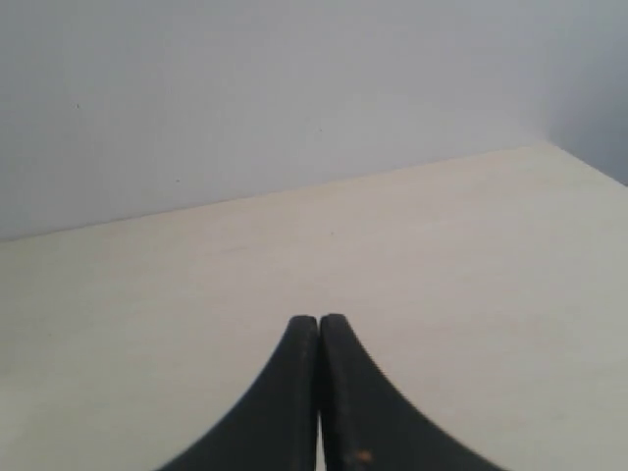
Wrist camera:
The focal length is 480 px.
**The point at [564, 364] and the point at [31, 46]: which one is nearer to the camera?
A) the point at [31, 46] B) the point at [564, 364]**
B) the point at [564, 364]

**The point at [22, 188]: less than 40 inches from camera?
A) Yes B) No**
A) Yes

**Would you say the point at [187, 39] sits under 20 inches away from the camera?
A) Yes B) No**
B) No

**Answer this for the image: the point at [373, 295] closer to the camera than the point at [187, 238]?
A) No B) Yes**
B) Yes

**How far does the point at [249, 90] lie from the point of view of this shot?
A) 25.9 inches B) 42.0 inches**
A) 25.9 inches

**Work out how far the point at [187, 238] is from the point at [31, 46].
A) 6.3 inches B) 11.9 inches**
B) 11.9 inches

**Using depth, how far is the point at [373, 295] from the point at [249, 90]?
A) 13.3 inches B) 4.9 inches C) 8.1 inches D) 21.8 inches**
A) 13.3 inches

